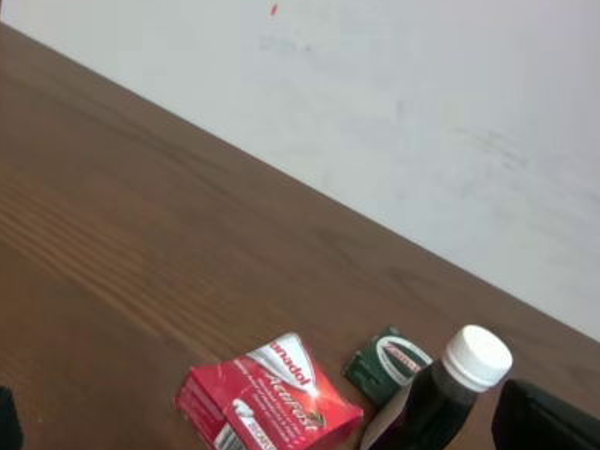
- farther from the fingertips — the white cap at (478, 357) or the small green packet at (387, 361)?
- the small green packet
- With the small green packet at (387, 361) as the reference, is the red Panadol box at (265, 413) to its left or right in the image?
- left
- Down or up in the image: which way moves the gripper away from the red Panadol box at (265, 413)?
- up
